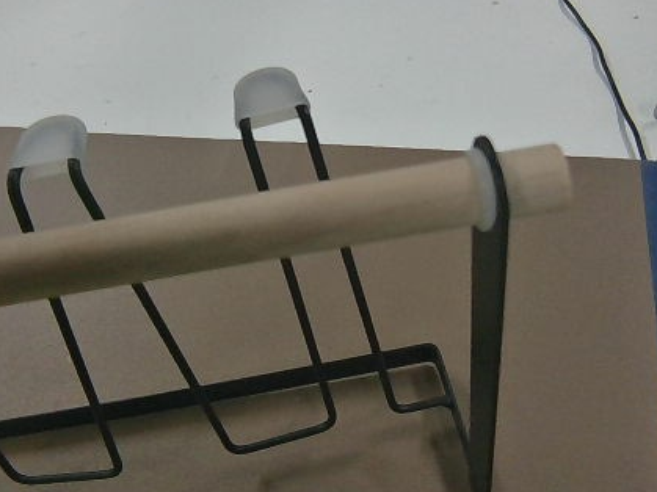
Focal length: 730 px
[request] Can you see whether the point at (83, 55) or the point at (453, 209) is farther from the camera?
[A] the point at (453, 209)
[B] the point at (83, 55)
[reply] B
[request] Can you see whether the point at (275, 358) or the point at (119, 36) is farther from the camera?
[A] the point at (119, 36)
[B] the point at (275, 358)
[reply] A
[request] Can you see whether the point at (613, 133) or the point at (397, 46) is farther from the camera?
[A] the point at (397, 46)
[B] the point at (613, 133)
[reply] A
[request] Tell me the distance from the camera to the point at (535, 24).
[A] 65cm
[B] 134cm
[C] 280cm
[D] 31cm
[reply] A
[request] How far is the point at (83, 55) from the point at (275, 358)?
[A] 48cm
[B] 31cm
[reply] A
